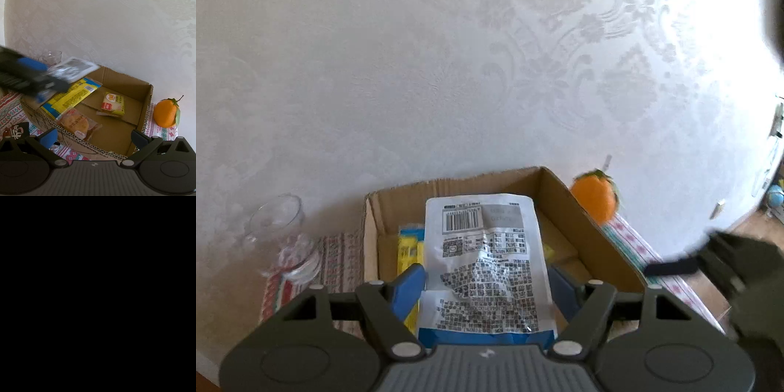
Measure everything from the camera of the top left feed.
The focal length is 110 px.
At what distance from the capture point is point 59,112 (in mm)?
257

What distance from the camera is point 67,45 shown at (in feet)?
1.321

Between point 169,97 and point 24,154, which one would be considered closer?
point 24,154

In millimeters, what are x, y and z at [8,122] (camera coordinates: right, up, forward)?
(-247, -64, 238)

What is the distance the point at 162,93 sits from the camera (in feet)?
1.108

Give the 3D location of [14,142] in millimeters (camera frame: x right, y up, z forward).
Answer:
(-63, -33, 65)

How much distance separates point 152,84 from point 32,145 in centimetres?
35.9

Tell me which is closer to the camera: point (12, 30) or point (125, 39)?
point (125, 39)

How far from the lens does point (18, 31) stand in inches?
18.61

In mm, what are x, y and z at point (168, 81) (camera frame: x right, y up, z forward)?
(220, 53, 308)

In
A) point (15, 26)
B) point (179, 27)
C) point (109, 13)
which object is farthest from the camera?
point (15, 26)

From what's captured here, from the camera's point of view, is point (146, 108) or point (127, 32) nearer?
point (146, 108)

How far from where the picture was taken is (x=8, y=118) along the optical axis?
0.247 meters

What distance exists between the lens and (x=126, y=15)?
26.4 centimetres

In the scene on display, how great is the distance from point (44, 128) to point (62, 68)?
0.417 feet

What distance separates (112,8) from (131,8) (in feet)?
0.185

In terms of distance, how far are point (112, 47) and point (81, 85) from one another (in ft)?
0.508

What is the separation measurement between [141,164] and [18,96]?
40.0cm

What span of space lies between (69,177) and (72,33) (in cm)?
43.0

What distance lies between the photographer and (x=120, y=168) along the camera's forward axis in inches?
1.99

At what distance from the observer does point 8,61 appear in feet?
0.211

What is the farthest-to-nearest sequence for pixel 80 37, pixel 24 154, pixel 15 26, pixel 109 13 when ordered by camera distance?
pixel 15 26
pixel 80 37
pixel 109 13
pixel 24 154

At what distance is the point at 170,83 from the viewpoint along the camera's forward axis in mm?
308
